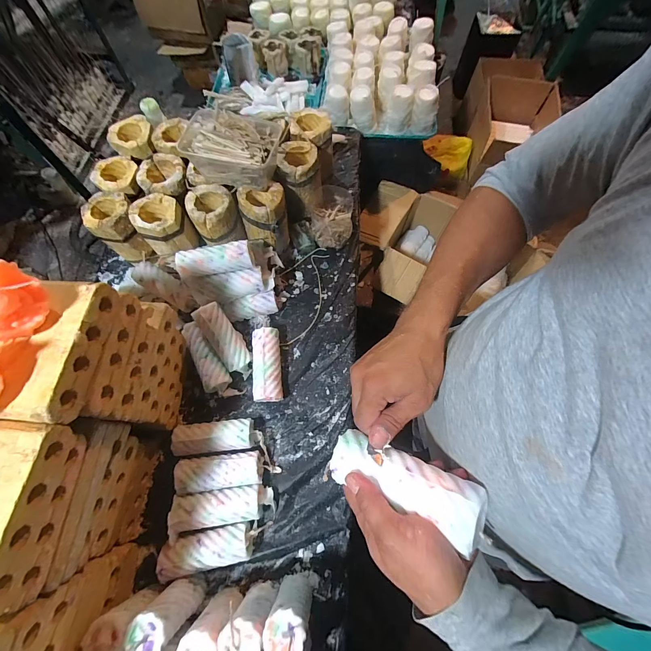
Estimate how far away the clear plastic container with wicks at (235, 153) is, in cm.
58.8
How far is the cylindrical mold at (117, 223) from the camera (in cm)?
65.1
